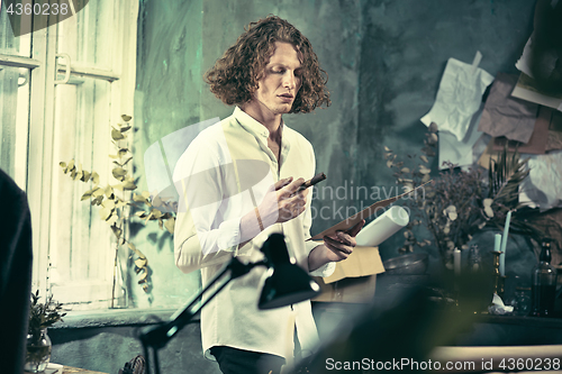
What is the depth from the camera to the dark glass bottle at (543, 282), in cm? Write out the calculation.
Edges: (546, 238), (542, 316)
True size parallel to the image plane ≈ 22.0 cm
Size in pixels = sqrt((546 - 542)^2 + (316 - 238)^2) = 78 px
Focal length ≈ 1630 px
Distance = focal length * true size / size in pixels = 1630 * 22.0 / 78 = 459.7 cm
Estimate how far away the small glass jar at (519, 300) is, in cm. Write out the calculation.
Edges: (520, 285), (520, 315)
True size parallel to the image plane ≈ 8.3 cm
Size in pixels = 315 - 285 = 30 px
Distance = focal length * true size / size in pixels = 1630 * 8.3 / 30 = 451.0 cm
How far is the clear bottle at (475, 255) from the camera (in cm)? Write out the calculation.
Edges: (474, 243), (474, 271)
True size parallel to the image plane ≈ 8.1 cm
Size in pixels = 271 - 243 = 28 px
Distance = focal length * true size / size in pixels = 1630 * 8.1 / 28 = 471.5 cm
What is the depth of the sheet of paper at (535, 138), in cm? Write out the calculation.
Edges: (493, 139), (547, 139)
True size parallel to the image plane ≈ 16.1 cm
Size in pixels = 547 - 493 = 54 px
Distance = focal length * true size / size in pixels = 1630 * 16.1 / 54 = 486.0 cm
